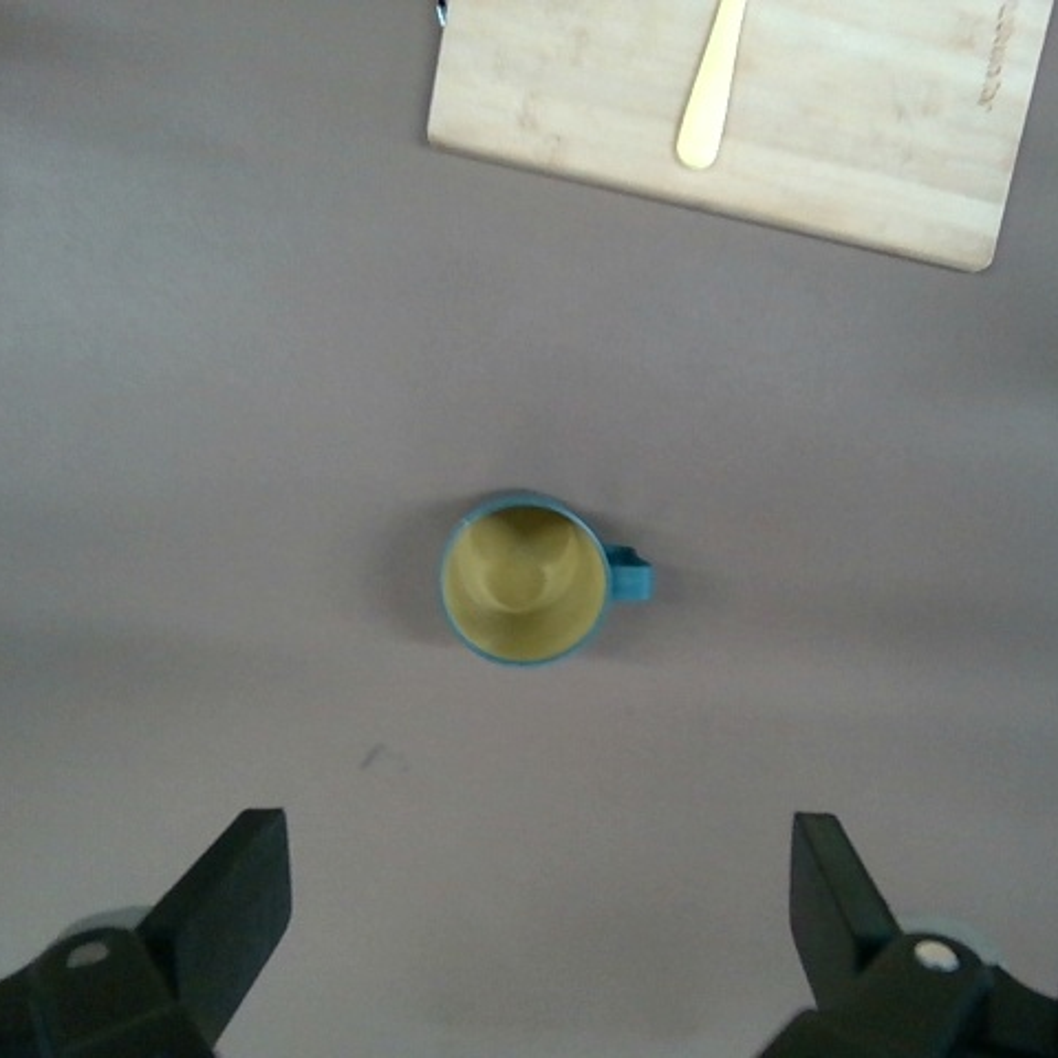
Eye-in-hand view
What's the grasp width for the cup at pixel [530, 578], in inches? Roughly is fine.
4 inches
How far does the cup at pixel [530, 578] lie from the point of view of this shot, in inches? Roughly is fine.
20 inches
